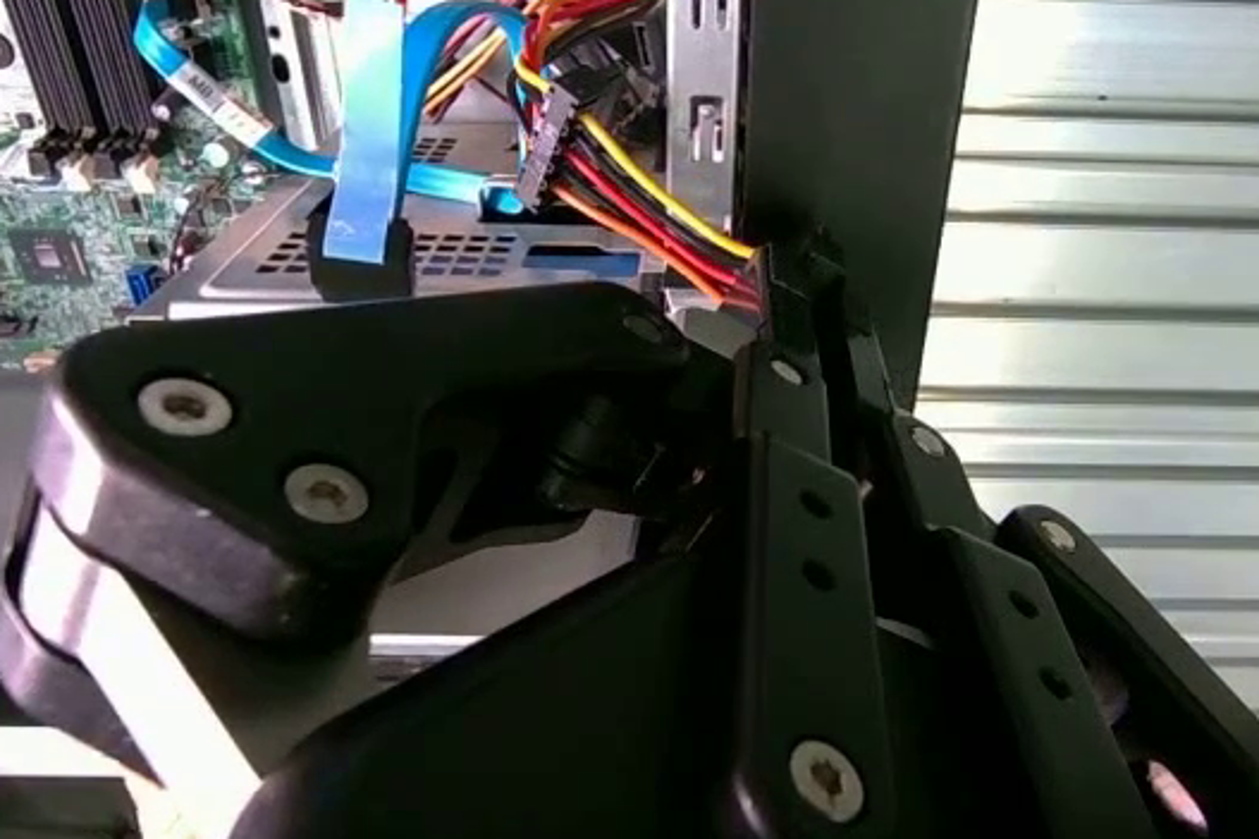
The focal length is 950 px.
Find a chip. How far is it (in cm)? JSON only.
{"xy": [48, 256], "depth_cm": 33.2}
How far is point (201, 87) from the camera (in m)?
0.26
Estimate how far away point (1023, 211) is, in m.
0.35
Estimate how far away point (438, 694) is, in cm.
6.6
